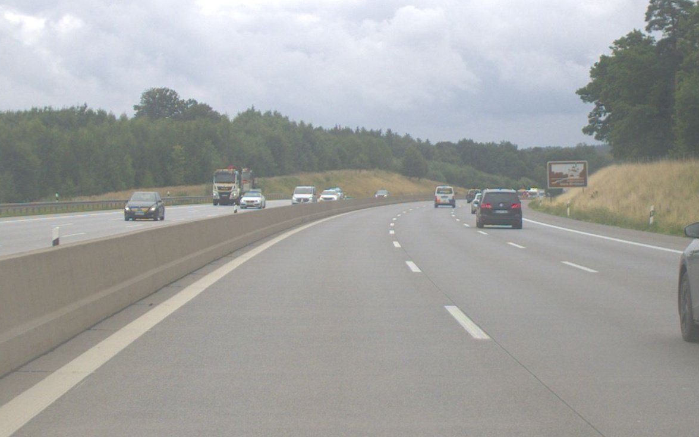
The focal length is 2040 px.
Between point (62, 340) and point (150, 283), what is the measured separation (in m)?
8.40

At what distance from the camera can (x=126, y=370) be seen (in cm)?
1678

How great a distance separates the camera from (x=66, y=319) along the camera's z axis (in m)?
19.4

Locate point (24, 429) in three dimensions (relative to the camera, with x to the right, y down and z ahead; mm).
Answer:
(-2042, 1316, 12773)

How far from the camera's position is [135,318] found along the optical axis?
76.8ft

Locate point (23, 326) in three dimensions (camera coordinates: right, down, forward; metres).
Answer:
(-2.74, 0.90, 17.08)

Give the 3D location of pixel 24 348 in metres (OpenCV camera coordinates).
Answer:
(-2.68, 1.06, 16.75)

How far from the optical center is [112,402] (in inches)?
569

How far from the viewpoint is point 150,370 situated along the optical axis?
17.0 m

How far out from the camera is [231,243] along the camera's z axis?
43.6 meters

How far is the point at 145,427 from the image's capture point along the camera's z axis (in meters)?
13.0

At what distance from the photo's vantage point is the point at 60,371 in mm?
16766

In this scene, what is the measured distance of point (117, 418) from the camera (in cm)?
1341
